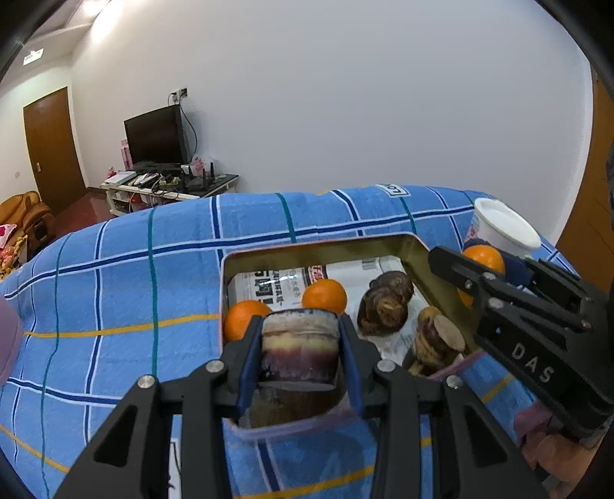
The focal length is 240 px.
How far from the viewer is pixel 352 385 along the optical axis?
3.04 inches

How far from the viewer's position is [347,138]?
1043mm

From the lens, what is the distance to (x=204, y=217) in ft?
0.773

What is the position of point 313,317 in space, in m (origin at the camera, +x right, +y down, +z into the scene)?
(0.005, 0.023, 0.097)

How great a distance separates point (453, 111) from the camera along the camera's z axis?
73.5cm

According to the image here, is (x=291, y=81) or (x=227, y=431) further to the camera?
(x=291, y=81)

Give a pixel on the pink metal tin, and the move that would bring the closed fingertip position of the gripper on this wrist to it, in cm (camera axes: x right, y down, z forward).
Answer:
[318,250], offset (1.7, -4.7, 9.5)

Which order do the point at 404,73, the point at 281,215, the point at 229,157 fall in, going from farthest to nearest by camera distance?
the point at 229,157 > the point at 404,73 > the point at 281,215

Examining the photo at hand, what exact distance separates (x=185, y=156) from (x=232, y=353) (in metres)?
1.667

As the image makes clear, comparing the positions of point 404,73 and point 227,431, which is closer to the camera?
point 227,431

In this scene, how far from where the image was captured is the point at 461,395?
0.056 m

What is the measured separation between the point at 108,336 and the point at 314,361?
0.224 meters

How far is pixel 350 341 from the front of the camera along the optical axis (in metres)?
0.094

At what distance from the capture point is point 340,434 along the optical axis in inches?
5.14

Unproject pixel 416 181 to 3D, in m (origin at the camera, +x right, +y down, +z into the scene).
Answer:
(0.584, -0.408, 1.029)

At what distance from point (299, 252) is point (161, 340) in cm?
15.6

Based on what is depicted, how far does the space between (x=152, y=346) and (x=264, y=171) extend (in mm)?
1336

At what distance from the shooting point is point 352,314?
211 millimetres
